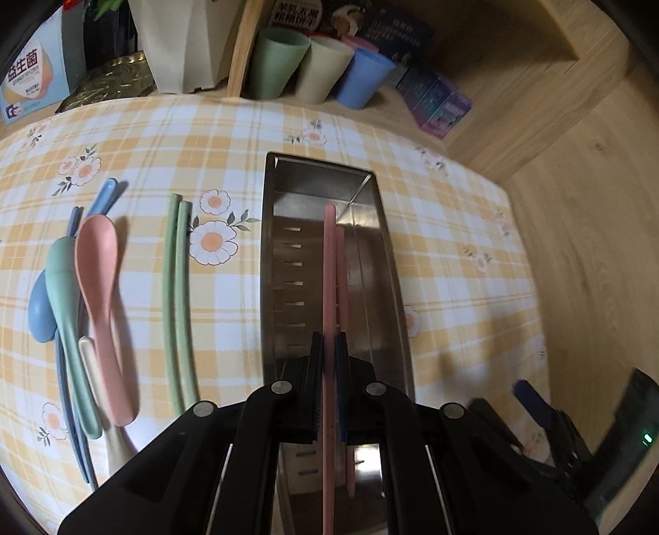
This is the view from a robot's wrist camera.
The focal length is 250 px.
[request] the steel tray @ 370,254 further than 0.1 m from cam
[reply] Yes.
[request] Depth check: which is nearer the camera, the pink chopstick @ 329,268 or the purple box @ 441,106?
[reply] The pink chopstick, by the look of it.
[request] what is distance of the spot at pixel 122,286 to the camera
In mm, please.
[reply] Looks like 140 mm.
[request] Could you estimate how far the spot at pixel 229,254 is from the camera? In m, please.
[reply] Looks like 0.181 m.
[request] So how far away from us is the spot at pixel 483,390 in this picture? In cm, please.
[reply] The camera is 22.4 cm from the spot at pixel 483,390.
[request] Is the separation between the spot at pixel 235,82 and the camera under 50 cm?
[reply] Yes.
